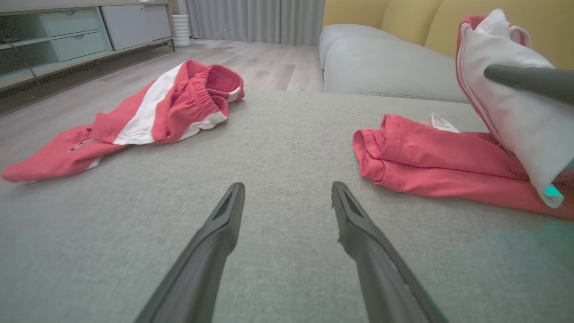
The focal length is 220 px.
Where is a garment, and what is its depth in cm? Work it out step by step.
Position in the image: (178, 106)
Edge pixels: (48, 178), (236, 73)
Size in pixels = sqrt((236 - 48)^2 + (178 - 73)^2) = 215 px
Actual size ≈ 25.3 cm
Distance from the camera = focal length * actual size / size in pixels = 220 * 25.3 / 215 = 25.9 cm
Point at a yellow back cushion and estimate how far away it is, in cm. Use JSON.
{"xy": [409, 14], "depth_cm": 159.5}
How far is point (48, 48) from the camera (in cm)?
128.4
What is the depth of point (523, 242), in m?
0.161
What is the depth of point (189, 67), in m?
0.310
